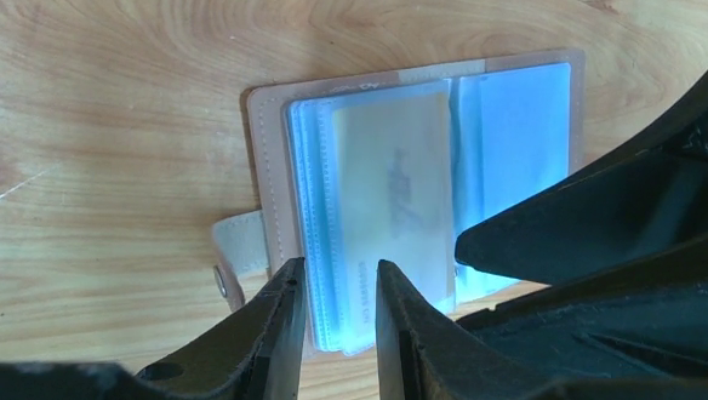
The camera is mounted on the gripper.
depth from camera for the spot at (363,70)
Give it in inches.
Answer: 7.6 in
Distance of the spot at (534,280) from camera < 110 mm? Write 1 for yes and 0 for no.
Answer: 0
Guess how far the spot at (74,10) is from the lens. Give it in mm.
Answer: 147 mm
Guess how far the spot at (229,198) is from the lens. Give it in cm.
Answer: 17.9 cm
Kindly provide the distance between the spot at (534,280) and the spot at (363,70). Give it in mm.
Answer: 97 mm
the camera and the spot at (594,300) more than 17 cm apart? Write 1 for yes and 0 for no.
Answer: 0
